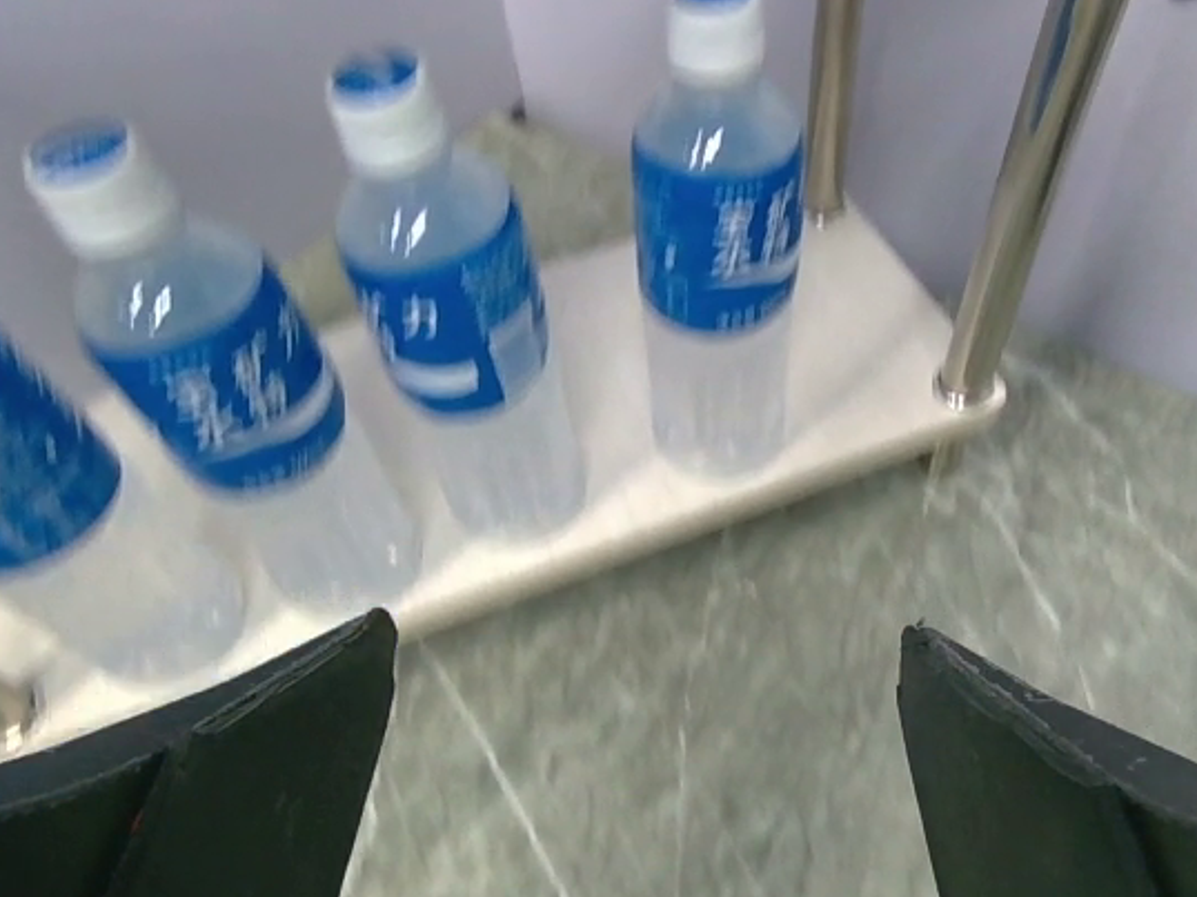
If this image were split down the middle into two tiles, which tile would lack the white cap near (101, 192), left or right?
right

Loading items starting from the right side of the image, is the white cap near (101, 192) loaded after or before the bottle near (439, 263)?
after

